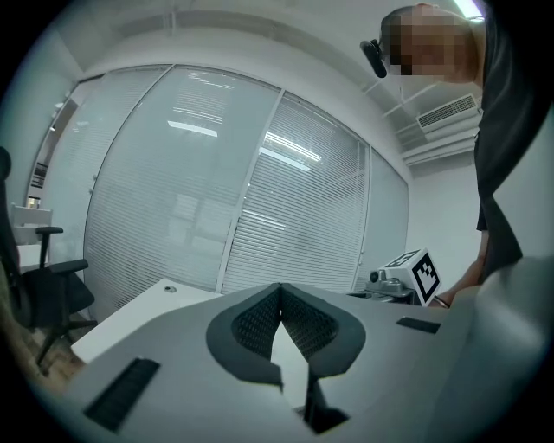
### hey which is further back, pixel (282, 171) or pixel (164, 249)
Pixel (282, 171).

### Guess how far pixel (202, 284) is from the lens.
63.7 centimeters.

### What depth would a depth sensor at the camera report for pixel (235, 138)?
71.7 centimeters.

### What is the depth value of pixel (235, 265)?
70.3 centimeters.

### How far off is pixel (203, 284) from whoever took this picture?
63.9 centimeters.

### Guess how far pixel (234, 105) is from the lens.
71.2 centimeters.

